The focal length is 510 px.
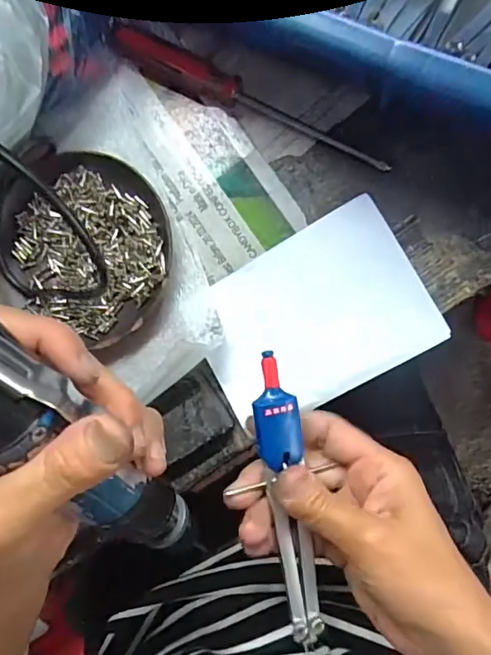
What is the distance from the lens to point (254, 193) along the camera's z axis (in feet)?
1.02

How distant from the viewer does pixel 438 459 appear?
0.43 m

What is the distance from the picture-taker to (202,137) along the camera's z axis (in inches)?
12.49

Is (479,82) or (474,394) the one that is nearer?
(479,82)

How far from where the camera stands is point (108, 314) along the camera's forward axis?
314 mm

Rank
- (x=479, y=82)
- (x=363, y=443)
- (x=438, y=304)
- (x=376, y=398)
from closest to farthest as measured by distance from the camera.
(x=479, y=82) < (x=363, y=443) < (x=438, y=304) < (x=376, y=398)

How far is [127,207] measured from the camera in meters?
0.31

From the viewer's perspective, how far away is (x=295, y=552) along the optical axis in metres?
0.26

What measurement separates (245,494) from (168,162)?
203 millimetres

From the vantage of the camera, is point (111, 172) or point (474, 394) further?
point (474, 394)

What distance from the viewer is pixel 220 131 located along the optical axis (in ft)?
1.03

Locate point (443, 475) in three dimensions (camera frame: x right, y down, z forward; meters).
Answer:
(0.166, 0.124, 0.429)

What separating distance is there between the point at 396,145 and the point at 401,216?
41mm

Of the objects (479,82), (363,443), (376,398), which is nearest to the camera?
(479,82)

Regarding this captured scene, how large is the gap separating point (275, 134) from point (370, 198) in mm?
70

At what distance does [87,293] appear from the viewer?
316mm

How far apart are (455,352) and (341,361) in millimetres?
627

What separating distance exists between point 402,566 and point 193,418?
0.14 m

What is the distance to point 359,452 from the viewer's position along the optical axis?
253mm

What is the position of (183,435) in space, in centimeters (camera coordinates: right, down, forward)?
(-3.6, 6.3, 29.9)

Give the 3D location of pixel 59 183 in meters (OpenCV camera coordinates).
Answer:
(-0.115, -0.089, 0.318)

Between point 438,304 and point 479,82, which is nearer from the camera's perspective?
point 479,82

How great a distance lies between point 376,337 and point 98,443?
7.24 inches
